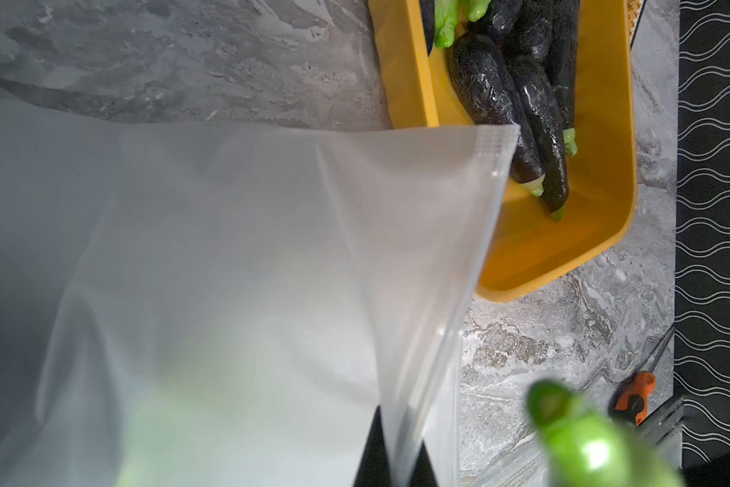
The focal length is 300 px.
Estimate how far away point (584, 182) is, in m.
0.33
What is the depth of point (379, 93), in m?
0.23
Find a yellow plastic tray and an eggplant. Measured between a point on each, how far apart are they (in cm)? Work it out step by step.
Yellow plastic tray: pixel (417, 88), depth ≈ 17.1 cm
Eggplant: pixel (483, 82), depth ≈ 23.8 cm
Gap across the image ≈ 6.8 cm
Depth gap = 23.8 - 17.1 = 6.7 cm
Straight-line distance = sqrt(gap across the image^2 + depth gap^2) = sqrt(6.8^2 + 6.7^2) = 9.5 cm
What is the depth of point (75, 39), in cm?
14.4
